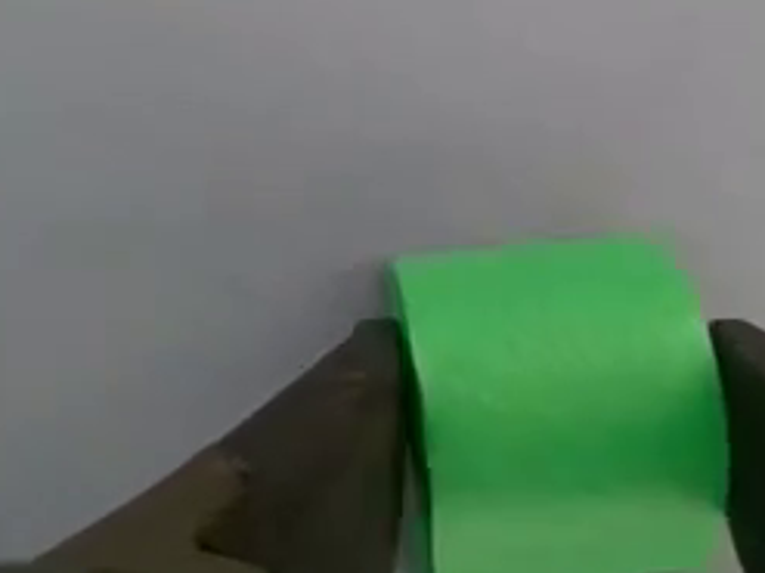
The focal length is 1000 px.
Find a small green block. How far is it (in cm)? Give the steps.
Position in the image: (552, 413)
Edges: (415, 434), (722, 397)
Span in pixels = √((722 - 415)² + (434 - 397)²) = 309 px
Physical span ≈ 3.0 cm
Depth = focal length × physical span / span in pixels = 1000 × 3.0 / 309 = 9.7 cm
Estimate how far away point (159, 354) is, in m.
0.112
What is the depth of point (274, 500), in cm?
6.5
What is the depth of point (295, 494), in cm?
6.6
